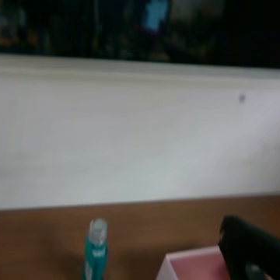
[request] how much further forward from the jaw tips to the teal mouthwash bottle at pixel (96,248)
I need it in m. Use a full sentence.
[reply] The approach-axis offset between the TCP and the teal mouthwash bottle at pixel (96,248) is 0.238 m.
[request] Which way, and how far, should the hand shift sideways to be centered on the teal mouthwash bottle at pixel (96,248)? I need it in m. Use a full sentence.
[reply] The horizontal offset in the image from the tool tip to the teal mouthwash bottle at pixel (96,248) is 0.012 m to the left.
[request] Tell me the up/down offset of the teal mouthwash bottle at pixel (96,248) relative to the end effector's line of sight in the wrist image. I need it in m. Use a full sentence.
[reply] According to the wrist camera, the teal mouthwash bottle at pixel (96,248) sits relative to the claw's center line at 0.286 m down.
